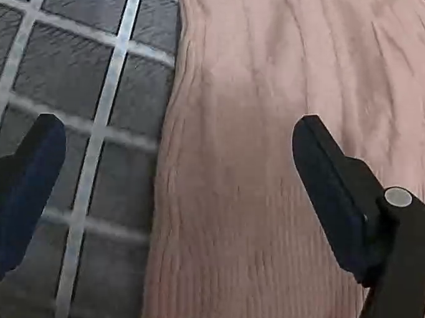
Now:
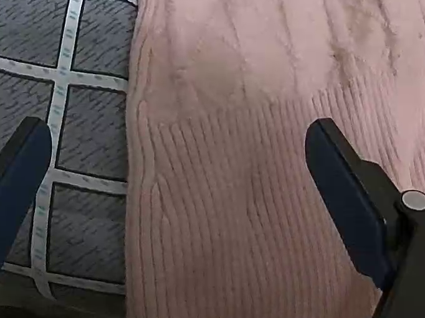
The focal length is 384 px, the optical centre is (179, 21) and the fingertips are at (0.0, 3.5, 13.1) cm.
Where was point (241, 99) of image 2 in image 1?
[260, 178]
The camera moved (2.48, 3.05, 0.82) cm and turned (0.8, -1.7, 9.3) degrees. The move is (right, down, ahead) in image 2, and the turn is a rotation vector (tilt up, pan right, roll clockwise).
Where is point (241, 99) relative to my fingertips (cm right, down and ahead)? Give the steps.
Same point in image 1: (260, 178)
Lens distortion: too large to triangulate
Depth by eye ~ 13.6 cm
Right of the camera = (x - centre x) * depth / focal length = (241 - 179) * 13.6 / 384 = 2.2 cm
Down from the camera = (y - centre y) * depth / focal length = (99 - 21) * 13.6 / 384 = 2.8 cm
Offset = (right, down, depth) - fingertips = (2.2, 2.8, 13.6) - (0.0, 3.5, 13.1) = (2.2, -0.7, 0.5) cm
Between the fingers? maybe
